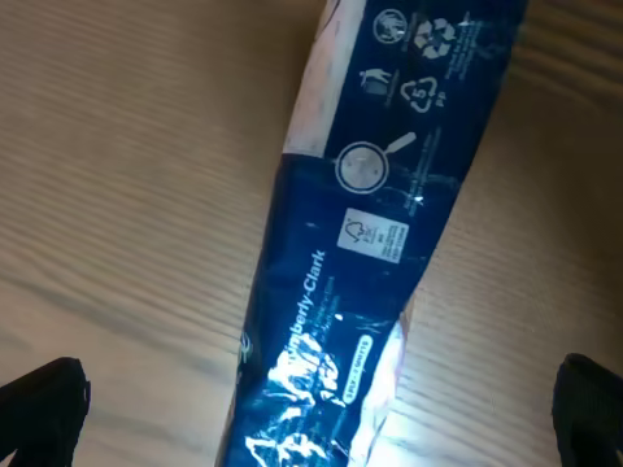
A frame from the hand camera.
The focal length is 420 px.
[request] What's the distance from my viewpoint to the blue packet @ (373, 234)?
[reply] Roughly 14.6 cm from the viewpoint.
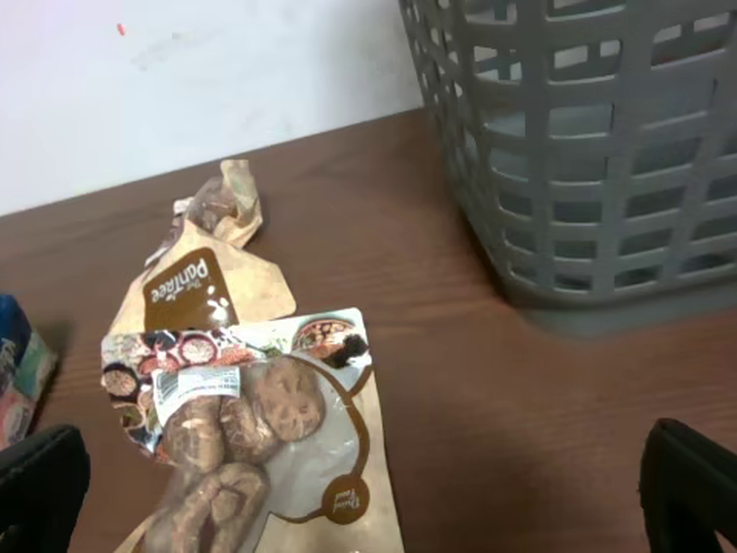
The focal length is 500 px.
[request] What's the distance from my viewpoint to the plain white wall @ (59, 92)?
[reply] Roughly 55.0 cm from the viewpoint.
